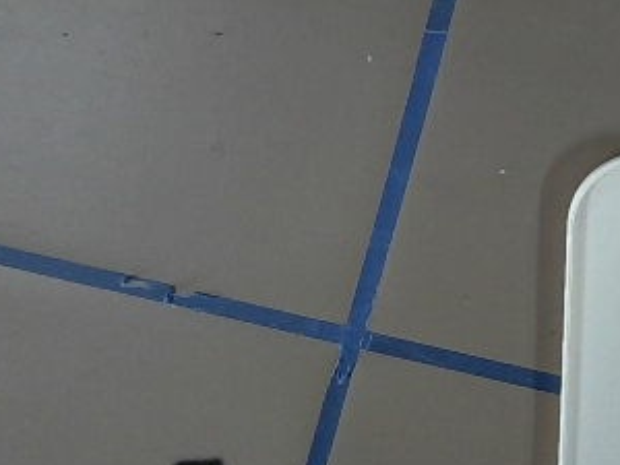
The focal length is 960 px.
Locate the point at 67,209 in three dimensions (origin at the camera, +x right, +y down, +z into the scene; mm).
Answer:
(-110, -11, 461)

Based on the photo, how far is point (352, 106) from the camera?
42.8cm

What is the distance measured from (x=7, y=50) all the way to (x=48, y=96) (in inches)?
1.02

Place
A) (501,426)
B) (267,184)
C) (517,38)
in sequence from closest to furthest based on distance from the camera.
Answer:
(517,38)
(267,184)
(501,426)

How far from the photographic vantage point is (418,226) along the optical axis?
1.457ft

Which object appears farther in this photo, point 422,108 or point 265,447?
point 265,447

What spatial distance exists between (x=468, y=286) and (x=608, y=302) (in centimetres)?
6.7

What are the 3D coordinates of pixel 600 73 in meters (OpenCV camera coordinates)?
(0.128, -0.070, 0.409)

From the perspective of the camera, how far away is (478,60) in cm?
41.4

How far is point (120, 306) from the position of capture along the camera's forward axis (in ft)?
1.56

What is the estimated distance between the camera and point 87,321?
480 mm

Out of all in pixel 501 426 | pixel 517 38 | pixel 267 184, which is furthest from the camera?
pixel 501 426

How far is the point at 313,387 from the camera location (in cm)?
47.9

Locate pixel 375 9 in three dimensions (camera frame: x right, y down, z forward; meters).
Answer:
(0.028, -0.097, 0.411)

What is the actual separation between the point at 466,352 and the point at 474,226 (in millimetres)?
64

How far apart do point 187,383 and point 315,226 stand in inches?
4.04

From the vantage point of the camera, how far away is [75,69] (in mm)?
436

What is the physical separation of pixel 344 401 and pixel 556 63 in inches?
7.62

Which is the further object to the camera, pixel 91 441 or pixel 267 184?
pixel 91 441

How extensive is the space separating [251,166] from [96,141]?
0.229 feet

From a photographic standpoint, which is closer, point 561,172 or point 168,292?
point 561,172

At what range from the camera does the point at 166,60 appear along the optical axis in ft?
1.41

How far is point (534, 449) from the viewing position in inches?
18.81
